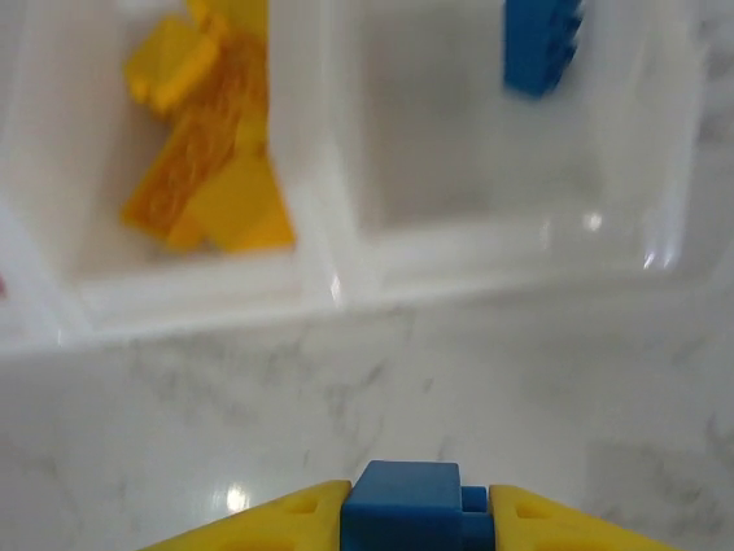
Operator: In which direction, leftward or rightward from the camera, would a sideways sweep of the yellow lego at (179, 55) bring it into contact with the blue lego at (540, 26)?
Robot: rightward
Operator: If a vertical line is drawn on the image halfway between the yellow lego at (179, 55) and the blue lego at (540, 26), is the yellow lego at (179, 55) to its right or left?
Robot: left
